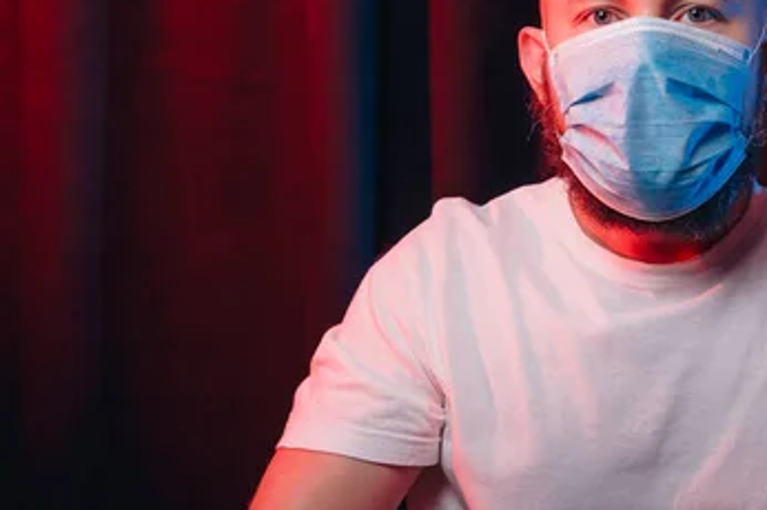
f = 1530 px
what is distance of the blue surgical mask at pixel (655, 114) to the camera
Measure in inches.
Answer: 36.4 inches
